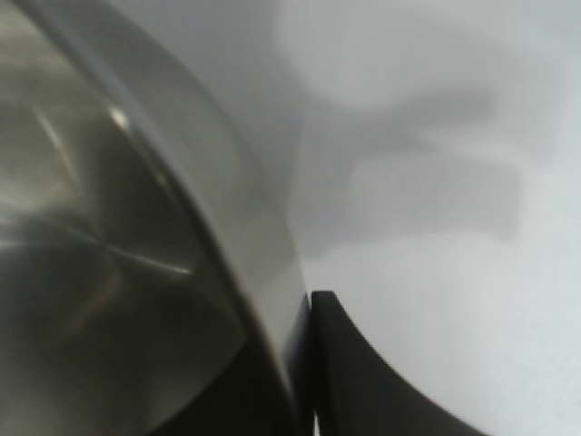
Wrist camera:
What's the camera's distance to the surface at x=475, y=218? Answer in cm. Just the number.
16.6
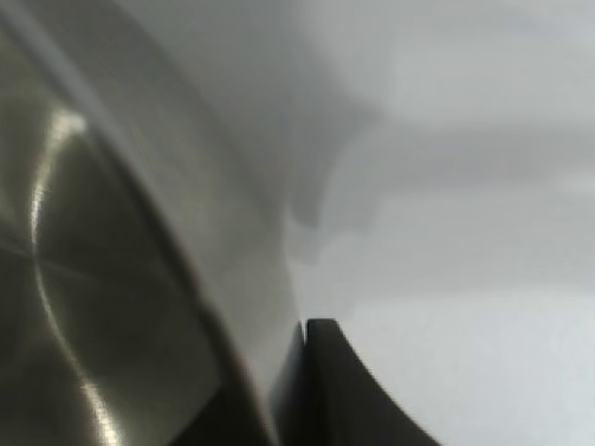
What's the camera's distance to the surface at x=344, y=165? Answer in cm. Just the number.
16.3
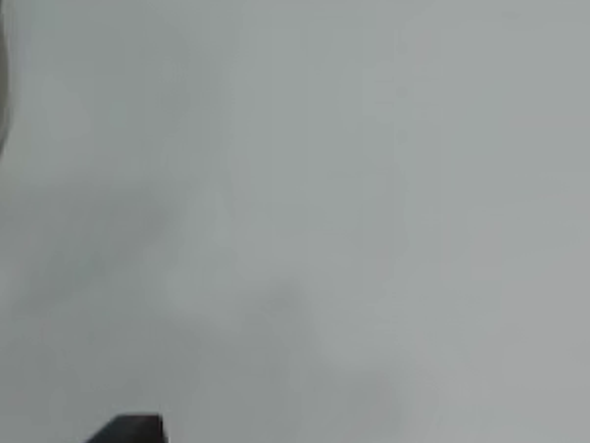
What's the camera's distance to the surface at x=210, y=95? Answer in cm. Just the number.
49.9
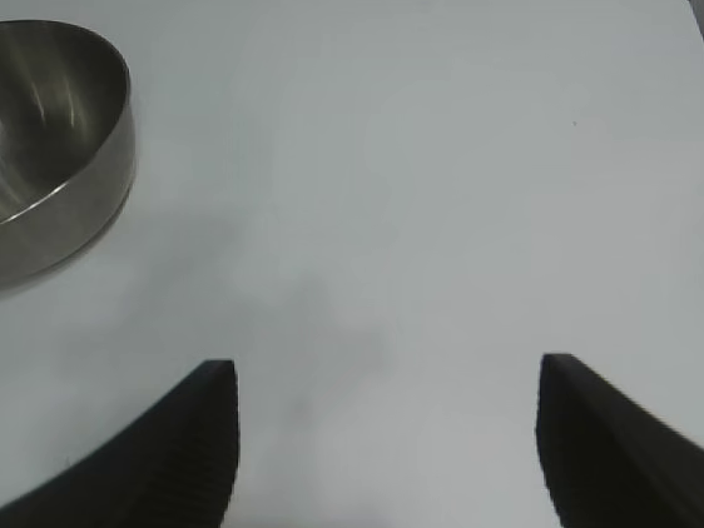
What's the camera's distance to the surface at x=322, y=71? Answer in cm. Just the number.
55.8
